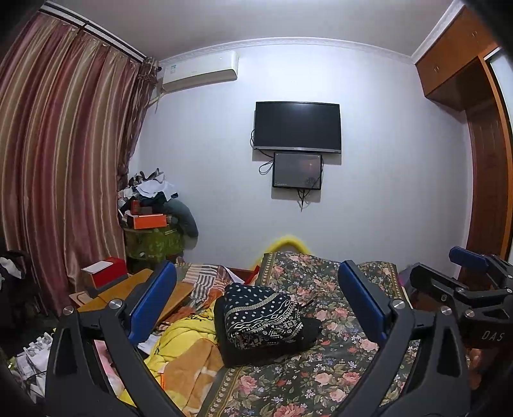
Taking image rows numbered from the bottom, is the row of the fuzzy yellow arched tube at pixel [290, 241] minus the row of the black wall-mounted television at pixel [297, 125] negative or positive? Negative
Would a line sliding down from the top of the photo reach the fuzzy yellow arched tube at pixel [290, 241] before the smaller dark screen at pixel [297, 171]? No
